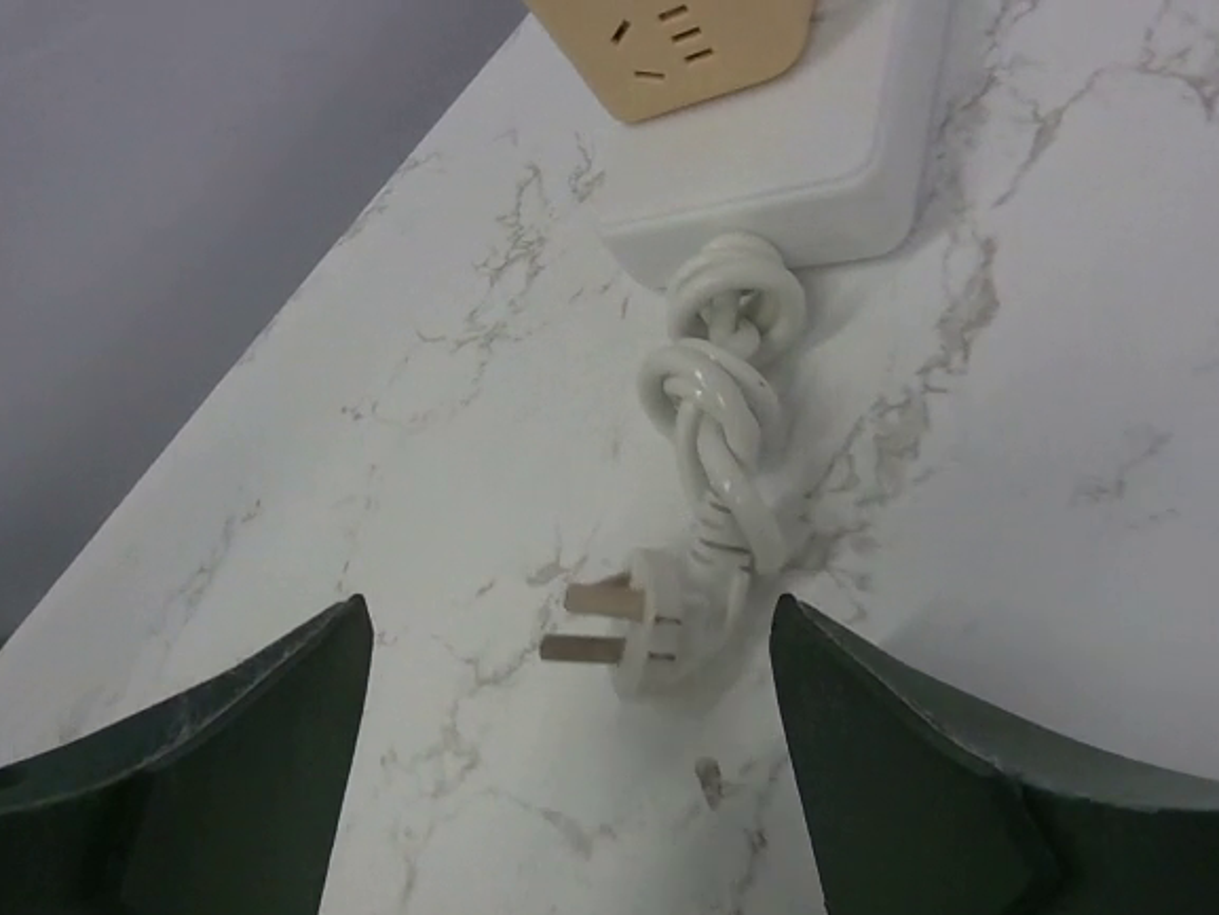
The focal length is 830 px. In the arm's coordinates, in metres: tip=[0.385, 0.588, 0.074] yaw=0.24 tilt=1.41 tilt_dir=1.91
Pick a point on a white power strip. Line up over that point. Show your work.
White power strip: pixel (805, 159)
Spot straight below the gripper: (653, 674)
Gap right in the image ≈ 0.055 m
Gap up in the image ≈ 0.107 m
Image right, in the arm's axes = (cos(yaw), sin(yaw)) = (cos(0.24), sin(0.24)) = (0.971, 0.238)
Image up, in the arm's axes = (-sin(yaw), cos(yaw)) = (-0.238, 0.971)
Move = gap right · image right + gap up · image up = 0.055 · (0.971, 0.238) + 0.107 · (-0.238, 0.971) = (0.028, 0.117) m
Goal = tip + move = (0.385, 0.588) + (0.028, 0.117) = (0.413, 0.705) m
Distance to move = √(0.028² + 0.117²) = 0.120 m
Lined up already (within 0.02 m)? 0.120 ≥ 0.02, so no
